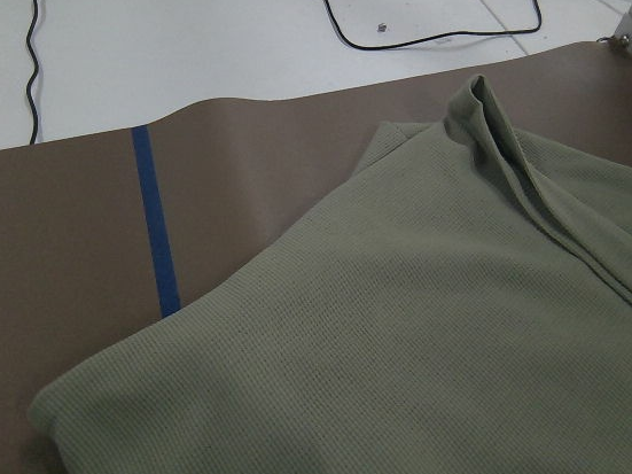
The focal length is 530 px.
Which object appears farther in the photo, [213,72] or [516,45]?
[516,45]

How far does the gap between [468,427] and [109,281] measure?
193mm

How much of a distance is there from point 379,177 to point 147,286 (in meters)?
0.149

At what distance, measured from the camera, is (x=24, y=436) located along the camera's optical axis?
23.6 cm

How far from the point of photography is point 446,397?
9.94 inches

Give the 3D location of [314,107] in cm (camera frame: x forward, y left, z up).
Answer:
(36.4, 0.1, 8.9)

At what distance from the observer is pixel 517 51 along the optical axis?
1.935 feet

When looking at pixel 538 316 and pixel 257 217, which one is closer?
pixel 538 316

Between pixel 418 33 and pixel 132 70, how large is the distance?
31.3 centimetres

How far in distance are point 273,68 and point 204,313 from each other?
1.164 feet

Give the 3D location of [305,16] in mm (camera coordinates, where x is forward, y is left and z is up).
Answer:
(607, 12, 252)

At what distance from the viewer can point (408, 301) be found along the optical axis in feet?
0.922

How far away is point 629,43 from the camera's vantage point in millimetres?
399

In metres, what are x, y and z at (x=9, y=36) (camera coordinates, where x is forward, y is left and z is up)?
(0.561, 0.324, 0.212)

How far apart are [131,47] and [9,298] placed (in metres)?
0.371

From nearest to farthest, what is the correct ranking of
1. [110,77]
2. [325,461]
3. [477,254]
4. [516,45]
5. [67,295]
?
1. [325,461]
2. [67,295]
3. [477,254]
4. [110,77]
5. [516,45]

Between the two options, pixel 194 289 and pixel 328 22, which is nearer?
pixel 194 289

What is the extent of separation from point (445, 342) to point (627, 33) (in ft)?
0.974

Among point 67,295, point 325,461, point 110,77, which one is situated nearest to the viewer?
point 325,461

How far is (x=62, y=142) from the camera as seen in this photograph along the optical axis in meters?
0.335

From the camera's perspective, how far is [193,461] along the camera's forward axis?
23.2 cm

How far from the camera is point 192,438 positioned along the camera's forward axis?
237 mm

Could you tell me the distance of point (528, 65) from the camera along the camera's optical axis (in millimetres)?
399
